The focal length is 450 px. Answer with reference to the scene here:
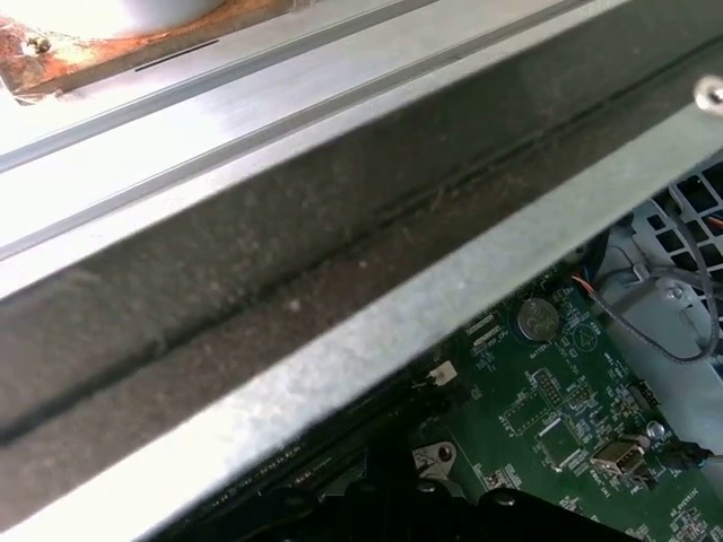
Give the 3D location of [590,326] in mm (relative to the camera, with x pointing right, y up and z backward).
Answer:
(106, -23, -206)

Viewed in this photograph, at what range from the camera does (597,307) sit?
0.742 feet

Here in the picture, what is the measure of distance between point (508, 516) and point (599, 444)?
0.419ft

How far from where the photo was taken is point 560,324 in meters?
0.203

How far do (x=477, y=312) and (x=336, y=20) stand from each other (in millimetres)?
258

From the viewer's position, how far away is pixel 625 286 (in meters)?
0.234

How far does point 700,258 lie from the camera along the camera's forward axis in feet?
0.655

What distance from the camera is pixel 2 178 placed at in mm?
196

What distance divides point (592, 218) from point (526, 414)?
169mm

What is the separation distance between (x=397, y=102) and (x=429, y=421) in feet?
0.543

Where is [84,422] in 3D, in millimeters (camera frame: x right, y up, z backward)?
(-18, -10, -29)

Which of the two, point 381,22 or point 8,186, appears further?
point 381,22

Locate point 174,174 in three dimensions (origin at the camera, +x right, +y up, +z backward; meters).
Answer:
(-0.089, 0.048, -0.210)

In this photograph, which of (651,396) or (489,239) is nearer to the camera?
(489,239)

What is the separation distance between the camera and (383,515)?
9.3 centimetres

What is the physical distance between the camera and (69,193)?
200mm

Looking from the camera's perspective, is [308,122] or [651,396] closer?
[651,396]

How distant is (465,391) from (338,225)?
16.8 centimetres

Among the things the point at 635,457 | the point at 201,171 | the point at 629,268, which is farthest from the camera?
the point at 629,268

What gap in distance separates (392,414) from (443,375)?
2.6cm

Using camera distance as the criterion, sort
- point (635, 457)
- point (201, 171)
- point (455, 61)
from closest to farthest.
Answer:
point (635, 457), point (201, 171), point (455, 61)

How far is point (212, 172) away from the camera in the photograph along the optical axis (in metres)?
0.214

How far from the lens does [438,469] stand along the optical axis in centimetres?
17.3
